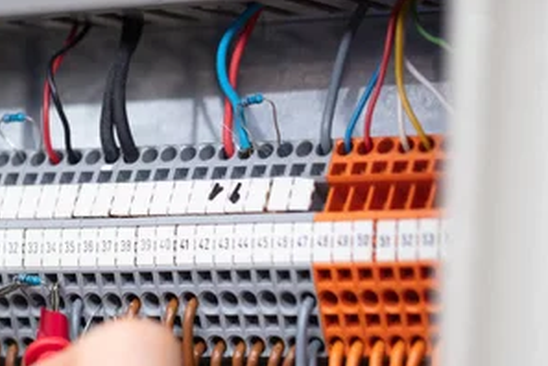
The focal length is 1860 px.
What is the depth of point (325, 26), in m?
0.557
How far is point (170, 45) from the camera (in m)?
0.574
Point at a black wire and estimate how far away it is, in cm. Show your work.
Location: (122, 85)
Edge pixels: (124, 159), (128, 15)
Span in pixels = sqrt((128 - 124)^2 + (159 - 15)^2) = 144 px
Real span ≈ 4.2 cm
Depth = focal length * real span / span in pixels = 1860 * 4.2 / 144 = 54.2 cm
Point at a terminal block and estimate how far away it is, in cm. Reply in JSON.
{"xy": [111, 239], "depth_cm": 52.5}
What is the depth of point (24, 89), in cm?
59.1
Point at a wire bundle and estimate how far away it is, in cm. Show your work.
Location: (235, 80)
Edge pixels: (227, 156), (257, 8)
Span in pixels = sqrt((257 - 227)^2 + (156 - 8)^2) = 151 px
Real span ≈ 4.3 cm
Depth = focal length * real span / span in pixels = 1860 * 4.3 / 151 = 53.0 cm
